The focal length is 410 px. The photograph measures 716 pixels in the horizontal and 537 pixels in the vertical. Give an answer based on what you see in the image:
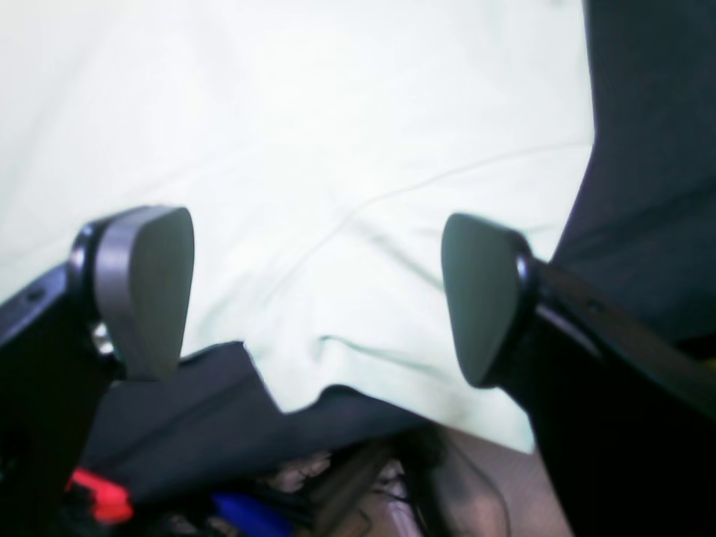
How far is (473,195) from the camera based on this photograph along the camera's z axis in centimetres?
23.2

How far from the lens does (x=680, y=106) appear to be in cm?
21.9

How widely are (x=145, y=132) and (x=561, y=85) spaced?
0.285 m

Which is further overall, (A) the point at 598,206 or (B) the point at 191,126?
(B) the point at 191,126

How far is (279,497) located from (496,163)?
0.898 ft

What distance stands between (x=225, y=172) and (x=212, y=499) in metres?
0.237

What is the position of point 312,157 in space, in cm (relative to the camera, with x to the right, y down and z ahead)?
(-3.0, -7.1, 26.2)

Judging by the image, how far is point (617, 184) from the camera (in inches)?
8.65

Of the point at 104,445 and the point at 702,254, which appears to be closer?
the point at 702,254

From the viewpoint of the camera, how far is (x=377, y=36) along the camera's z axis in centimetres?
26.5

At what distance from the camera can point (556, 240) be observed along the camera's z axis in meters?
0.219

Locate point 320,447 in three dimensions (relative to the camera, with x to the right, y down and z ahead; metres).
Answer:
(-0.023, 0.104, 0.238)

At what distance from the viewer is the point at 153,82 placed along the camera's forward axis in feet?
1.014

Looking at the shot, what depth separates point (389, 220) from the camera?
9.47 inches

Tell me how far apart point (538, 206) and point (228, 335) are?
193mm

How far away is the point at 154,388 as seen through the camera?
10.62 inches

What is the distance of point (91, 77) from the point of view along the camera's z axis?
0.328 meters

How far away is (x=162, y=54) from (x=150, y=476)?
1.041 ft

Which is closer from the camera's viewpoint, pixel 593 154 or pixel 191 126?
pixel 593 154

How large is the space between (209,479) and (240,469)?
0.97 inches

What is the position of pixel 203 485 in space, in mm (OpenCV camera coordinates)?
(-101, 142, 257)
